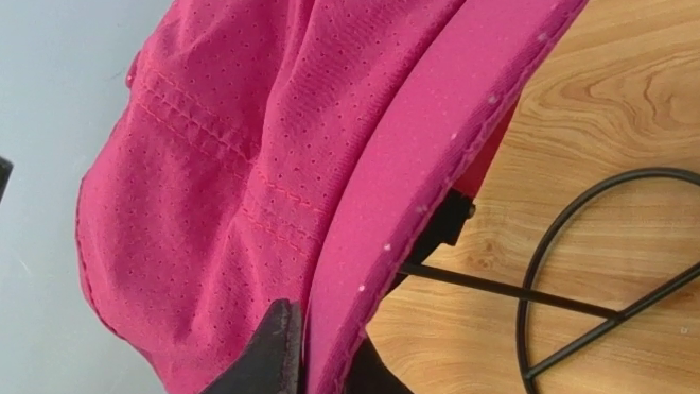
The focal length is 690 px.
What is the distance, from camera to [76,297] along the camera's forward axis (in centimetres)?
77.3

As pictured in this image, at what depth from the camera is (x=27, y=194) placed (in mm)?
751

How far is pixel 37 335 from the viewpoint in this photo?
753mm

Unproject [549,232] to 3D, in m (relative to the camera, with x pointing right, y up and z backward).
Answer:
(0.112, -0.020, -0.387)

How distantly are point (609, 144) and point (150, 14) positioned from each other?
60.5 centimetres

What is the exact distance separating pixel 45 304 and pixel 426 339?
1.626 feet

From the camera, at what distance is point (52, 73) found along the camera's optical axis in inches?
29.95

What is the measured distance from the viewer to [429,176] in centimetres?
8.4

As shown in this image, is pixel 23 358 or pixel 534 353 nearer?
pixel 534 353

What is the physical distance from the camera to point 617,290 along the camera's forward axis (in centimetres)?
34.0

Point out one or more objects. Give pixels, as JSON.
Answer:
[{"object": "black wire stand", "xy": [642, 304]}]

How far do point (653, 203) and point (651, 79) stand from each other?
0.067 meters

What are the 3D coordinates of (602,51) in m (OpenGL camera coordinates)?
(0.142, 0.081, -0.395)

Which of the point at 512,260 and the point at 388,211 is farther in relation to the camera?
the point at 512,260

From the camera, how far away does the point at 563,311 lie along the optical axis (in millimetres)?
367

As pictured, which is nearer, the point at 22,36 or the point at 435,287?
the point at 435,287

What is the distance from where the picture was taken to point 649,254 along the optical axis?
0.329m

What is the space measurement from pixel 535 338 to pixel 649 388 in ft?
0.254
